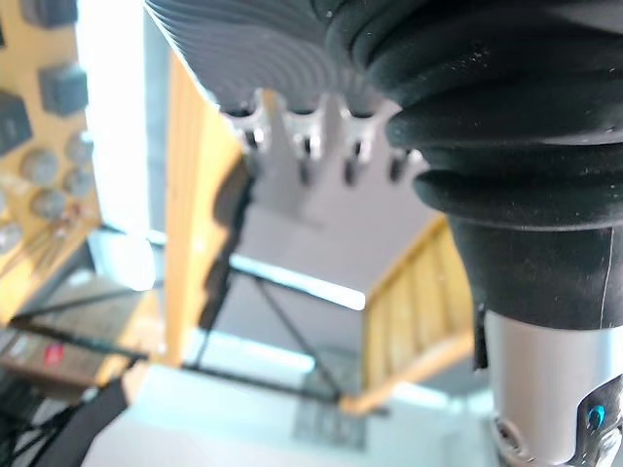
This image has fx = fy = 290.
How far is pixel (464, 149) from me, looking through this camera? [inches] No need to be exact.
approximately 3 in
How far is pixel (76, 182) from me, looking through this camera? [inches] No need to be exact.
approximately 34 in
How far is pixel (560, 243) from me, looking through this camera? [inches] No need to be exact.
approximately 3 in
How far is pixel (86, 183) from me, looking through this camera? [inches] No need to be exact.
approximately 36 in
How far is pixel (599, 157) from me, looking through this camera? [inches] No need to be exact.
approximately 2 in
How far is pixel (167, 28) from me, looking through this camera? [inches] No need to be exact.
approximately 3 in
